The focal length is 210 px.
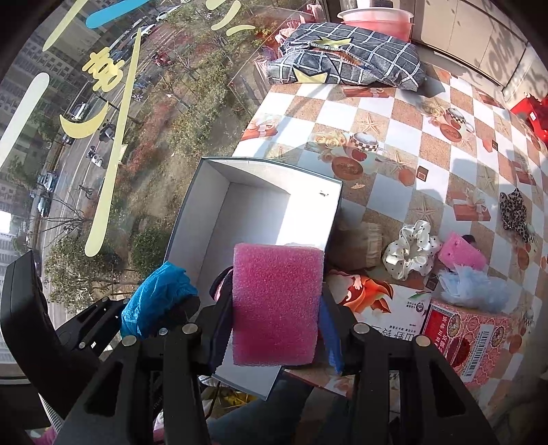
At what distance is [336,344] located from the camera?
0.070 metres

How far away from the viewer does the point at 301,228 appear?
0.323 meters

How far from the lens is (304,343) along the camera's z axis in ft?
0.338

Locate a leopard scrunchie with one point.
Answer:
[514, 212]

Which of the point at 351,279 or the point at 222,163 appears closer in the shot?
the point at 351,279

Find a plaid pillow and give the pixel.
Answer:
(349, 58)

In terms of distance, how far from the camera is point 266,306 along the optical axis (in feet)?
0.337

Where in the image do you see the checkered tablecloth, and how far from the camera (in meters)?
[393,102], 0.309 meters

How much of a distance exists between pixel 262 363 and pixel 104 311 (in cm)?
15.2

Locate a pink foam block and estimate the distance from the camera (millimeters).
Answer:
[275,304], 103 millimeters

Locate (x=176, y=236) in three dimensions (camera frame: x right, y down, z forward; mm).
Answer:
(-142, 3, 280)

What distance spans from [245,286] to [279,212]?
0.243m

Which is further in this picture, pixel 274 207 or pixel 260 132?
pixel 260 132

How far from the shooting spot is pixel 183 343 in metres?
0.064

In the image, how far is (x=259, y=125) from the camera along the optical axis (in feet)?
1.239

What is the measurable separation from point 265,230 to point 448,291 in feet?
0.920

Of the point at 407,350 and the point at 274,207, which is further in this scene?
the point at 274,207

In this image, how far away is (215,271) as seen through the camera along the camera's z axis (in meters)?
0.353

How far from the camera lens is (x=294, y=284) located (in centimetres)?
10.4

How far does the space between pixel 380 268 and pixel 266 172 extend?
8.50 inches

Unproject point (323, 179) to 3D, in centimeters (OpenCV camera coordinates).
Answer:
(5.5, -6.3, 23.4)

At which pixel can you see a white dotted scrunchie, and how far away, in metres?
[411, 253], 0.260 metres

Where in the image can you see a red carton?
[472, 338]
